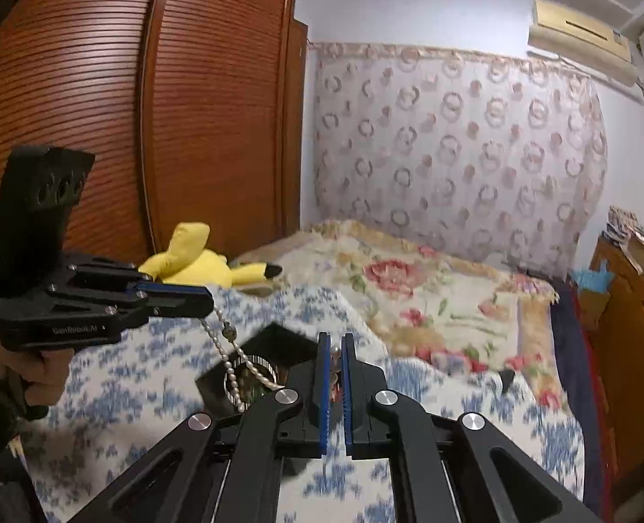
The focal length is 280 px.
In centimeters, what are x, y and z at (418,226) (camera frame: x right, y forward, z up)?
(73.8, 203.9, 27.7)

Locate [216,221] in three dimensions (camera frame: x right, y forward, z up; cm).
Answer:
(-44.1, 110.4, 17.1)

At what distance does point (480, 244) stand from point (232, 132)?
178.2cm

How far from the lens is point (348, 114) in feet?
6.498

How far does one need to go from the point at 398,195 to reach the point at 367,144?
0.467 meters

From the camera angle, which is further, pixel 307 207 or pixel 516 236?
pixel 307 207

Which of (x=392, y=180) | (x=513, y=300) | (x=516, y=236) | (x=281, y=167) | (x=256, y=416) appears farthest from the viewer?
(x=392, y=180)

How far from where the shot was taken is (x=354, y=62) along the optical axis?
178.1cm

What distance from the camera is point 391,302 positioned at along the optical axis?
37.62 inches

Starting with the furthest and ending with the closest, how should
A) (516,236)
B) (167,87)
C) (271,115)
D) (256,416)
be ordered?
(516,236) → (271,115) → (167,87) → (256,416)

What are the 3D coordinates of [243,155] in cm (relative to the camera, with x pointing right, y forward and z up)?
(-34.5, 113.0, 46.5)

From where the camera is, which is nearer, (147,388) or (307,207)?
(147,388)

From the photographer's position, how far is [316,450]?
6.5cm

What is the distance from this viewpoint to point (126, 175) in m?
0.727

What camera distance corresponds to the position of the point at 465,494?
4.5 cm

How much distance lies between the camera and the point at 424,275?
1150 millimetres

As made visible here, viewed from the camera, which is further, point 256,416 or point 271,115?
point 271,115

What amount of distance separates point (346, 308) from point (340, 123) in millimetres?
1719

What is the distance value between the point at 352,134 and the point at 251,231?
1262mm

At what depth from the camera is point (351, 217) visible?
7.585 feet

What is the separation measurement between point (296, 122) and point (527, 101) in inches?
67.75

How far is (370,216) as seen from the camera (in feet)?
7.289

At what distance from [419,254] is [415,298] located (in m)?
0.399
